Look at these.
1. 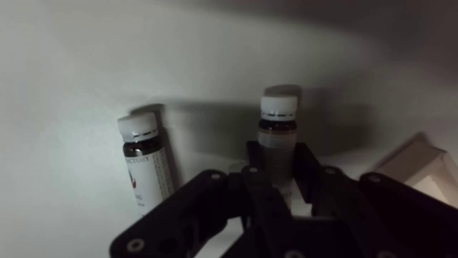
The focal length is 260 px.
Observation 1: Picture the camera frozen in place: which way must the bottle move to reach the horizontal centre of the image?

Right

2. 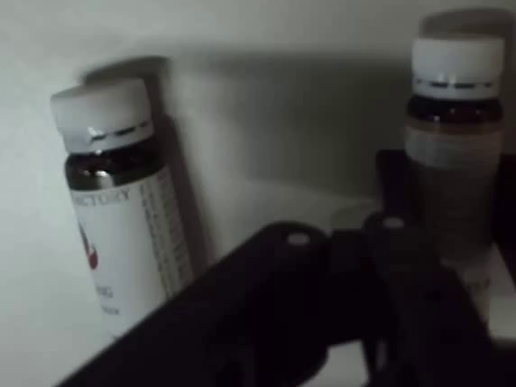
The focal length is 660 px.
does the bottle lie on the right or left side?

Left

